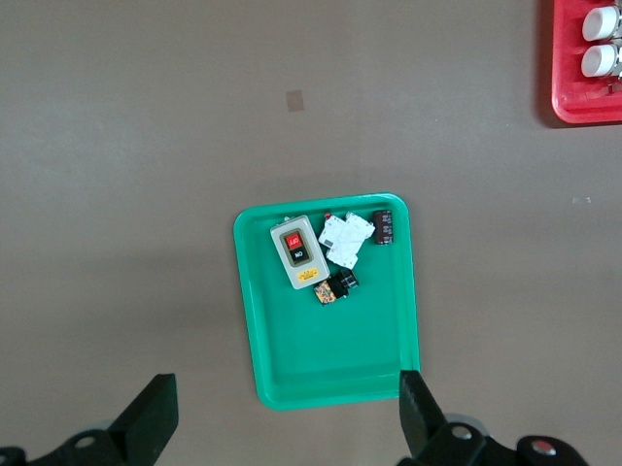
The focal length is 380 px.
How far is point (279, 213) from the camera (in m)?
0.567
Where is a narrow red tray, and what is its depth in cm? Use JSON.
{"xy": [581, 99], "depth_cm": 56.7}
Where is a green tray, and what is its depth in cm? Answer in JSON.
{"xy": [342, 351], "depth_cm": 62.2}
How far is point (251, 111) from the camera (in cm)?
56.2
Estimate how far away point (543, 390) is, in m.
0.641
